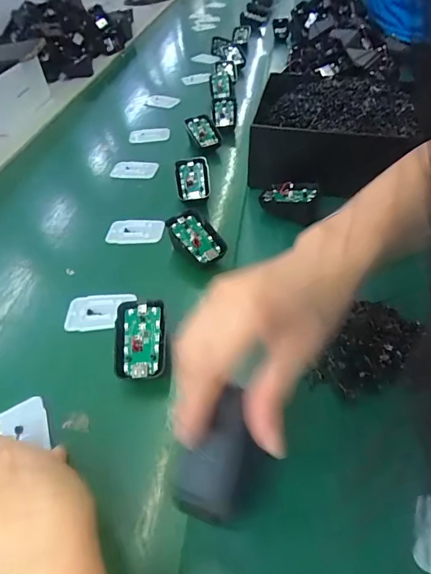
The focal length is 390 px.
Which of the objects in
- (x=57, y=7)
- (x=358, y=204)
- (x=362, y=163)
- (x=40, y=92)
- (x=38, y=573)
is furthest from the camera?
(x=57, y=7)

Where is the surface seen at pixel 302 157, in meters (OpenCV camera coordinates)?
(0.106, -0.157, 0.472)

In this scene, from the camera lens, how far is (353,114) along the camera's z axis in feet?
1.631

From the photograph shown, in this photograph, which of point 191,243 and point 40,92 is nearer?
point 191,243

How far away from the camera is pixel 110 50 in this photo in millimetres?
998

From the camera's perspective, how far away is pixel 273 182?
49.9 cm

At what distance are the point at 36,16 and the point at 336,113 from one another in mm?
850

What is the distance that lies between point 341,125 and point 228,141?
0.204 metres

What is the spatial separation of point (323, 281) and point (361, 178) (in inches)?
12.86

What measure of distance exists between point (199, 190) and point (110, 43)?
74.1cm

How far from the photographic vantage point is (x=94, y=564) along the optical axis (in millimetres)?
181

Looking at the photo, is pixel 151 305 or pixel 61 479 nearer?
pixel 61 479

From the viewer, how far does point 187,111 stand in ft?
2.575

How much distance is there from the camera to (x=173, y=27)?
129.2cm

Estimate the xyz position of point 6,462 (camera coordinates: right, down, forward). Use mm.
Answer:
(-125, 105, 235)

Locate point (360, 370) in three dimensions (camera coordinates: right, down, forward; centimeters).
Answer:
(11.9, 6.8, 32.5)

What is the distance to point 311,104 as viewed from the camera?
0.506 metres

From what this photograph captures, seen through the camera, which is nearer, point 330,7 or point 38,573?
point 38,573

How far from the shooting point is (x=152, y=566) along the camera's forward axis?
26.0cm

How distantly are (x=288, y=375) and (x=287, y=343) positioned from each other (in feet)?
0.058

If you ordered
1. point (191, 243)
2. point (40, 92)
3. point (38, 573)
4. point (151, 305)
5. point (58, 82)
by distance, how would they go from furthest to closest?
point (58, 82), point (40, 92), point (191, 243), point (151, 305), point (38, 573)

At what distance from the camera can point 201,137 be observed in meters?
0.600

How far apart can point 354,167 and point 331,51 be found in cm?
35.6
